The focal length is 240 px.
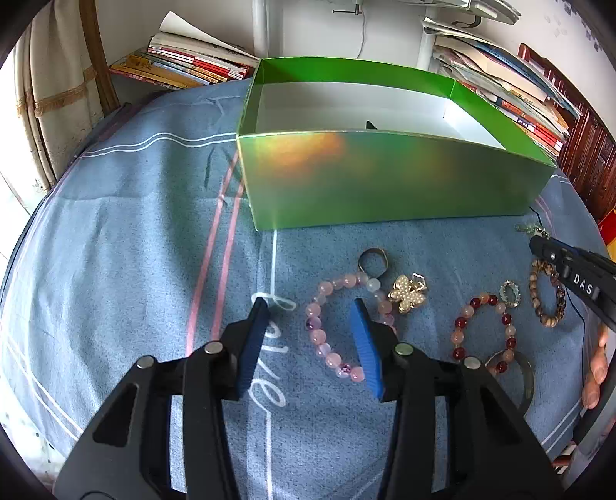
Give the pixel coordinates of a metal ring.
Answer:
[372, 259]

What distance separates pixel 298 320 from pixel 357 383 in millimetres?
48

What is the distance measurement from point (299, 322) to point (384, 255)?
0.233 feet

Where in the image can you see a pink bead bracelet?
(322, 340)

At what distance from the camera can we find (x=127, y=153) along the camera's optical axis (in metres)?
0.234

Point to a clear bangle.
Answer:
(528, 380)

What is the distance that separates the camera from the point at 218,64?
0.317m

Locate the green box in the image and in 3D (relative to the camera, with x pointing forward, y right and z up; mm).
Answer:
(385, 180), at (132, 46, 38)

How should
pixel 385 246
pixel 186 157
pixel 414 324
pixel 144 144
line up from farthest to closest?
pixel 144 144 > pixel 186 157 > pixel 385 246 > pixel 414 324

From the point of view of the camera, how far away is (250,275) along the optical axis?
0.470ft

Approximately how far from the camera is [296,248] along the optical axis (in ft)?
0.507

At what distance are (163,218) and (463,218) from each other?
0.831 ft

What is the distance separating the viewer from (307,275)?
0.144 m

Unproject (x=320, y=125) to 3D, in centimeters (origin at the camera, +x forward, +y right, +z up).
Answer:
(24.7, 1.4, 13.7)

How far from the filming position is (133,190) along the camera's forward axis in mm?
190

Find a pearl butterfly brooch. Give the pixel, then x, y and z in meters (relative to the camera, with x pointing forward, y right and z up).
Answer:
(408, 294), at (0.132, 0.061, -0.030)

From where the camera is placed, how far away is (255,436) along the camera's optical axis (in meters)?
0.088

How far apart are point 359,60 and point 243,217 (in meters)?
0.240

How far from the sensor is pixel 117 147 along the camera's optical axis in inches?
9.80

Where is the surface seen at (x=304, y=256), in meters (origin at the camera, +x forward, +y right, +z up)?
(0.151, -0.002, -0.008)

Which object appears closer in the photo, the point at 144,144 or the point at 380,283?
the point at 380,283

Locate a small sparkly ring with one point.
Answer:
(510,294)

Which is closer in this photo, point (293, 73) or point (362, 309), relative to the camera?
point (362, 309)
